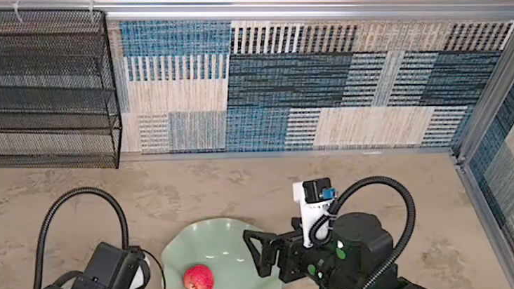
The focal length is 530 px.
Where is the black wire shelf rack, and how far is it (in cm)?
(12, 89), 112.9 cm
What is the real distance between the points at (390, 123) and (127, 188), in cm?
61.7
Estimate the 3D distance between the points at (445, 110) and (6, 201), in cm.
99.2
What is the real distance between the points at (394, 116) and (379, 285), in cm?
68.0
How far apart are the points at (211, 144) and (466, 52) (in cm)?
56.4
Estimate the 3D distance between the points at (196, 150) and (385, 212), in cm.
44.6
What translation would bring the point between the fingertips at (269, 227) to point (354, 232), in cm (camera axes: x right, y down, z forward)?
7.3, -0.1, -19.8
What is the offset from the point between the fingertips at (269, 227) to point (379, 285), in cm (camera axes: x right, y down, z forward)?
10.6, 6.4, -18.8
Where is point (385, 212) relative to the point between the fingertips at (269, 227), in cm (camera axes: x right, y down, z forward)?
29.1, -2.2, 29.9
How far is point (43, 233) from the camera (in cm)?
72.0
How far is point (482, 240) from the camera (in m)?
1.083
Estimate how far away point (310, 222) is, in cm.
72.9
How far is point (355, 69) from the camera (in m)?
1.112
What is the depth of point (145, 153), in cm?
126.2
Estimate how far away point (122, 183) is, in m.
1.188
